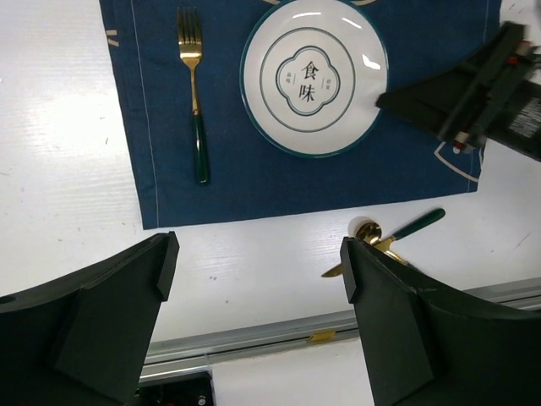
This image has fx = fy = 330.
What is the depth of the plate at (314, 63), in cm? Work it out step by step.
True span ≈ 17.7 cm
Edges: (240, 78), (386, 78)
Span in pixels = 386 − 240 = 146 px
Distance from the camera = focal length × true span ÷ span in pixels = 330 × 17.7 ÷ 146 = 40.0 cm
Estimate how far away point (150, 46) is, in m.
0.357
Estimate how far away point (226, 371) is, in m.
0.474
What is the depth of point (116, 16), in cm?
34.4
